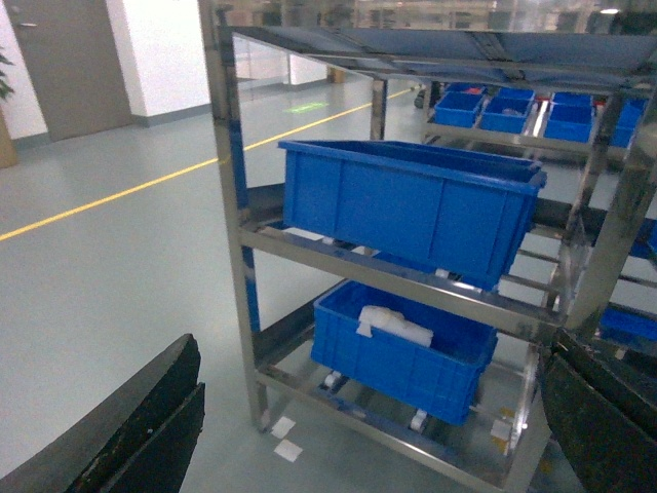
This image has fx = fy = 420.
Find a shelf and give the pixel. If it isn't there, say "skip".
(231, 236)
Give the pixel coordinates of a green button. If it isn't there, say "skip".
skip
